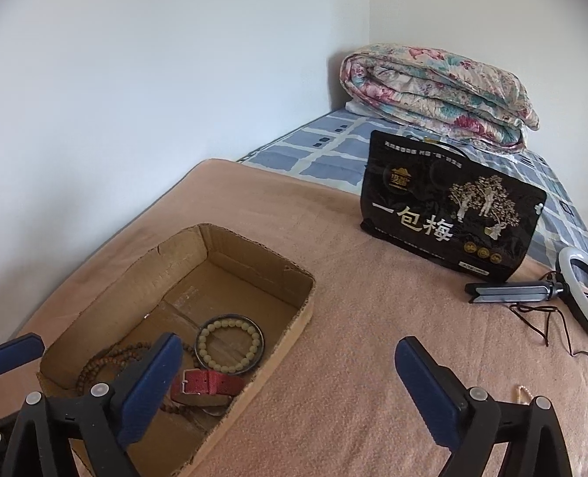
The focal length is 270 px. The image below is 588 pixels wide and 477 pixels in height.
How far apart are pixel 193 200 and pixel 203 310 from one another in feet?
0.79

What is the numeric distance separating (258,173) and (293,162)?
0.393 feet

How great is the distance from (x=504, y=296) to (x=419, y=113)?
76.8cm

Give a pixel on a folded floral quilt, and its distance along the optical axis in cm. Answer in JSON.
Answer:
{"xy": [437, 90], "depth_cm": 72.4}

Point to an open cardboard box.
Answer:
(284, 330)

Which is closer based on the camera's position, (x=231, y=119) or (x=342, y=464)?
(x=342, y=464)

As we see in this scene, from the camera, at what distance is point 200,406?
18.9cm

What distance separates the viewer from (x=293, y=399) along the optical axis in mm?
209

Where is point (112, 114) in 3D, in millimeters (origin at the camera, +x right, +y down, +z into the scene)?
(-280, -202, 317)

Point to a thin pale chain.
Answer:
(523, 392)

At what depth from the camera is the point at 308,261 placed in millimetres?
338

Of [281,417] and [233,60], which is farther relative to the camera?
[233,60]

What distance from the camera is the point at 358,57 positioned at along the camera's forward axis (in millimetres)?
757

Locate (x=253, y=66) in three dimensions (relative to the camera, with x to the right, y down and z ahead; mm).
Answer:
(-93, -415, 543)

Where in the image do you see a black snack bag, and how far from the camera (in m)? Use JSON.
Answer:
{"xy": [450, 225], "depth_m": 0.292}

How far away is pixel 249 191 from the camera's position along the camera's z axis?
1.503 feet

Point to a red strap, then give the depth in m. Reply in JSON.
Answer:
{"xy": [207, 385], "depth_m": 0.165}

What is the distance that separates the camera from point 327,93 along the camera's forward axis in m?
0.90

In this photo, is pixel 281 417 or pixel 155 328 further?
pixel 155 328

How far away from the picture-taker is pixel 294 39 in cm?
62.2

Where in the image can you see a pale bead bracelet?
(230, 344)

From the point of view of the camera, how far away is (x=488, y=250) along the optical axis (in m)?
0.27

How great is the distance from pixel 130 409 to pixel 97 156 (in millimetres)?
412
